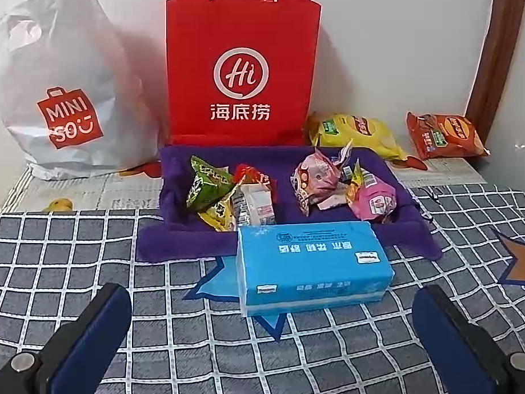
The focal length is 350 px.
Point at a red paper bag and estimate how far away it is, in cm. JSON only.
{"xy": [241, 55], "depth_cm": 50.5}
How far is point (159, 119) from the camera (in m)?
0.607
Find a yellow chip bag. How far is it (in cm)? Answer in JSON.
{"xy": [336, 130], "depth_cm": 63.3}
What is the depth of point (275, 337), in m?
0.334
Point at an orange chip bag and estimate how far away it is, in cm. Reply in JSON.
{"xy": [437, 135], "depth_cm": 68.7}
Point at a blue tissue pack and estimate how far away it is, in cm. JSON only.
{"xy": [320, 265], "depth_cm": 34.6}
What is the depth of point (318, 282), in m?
0.334
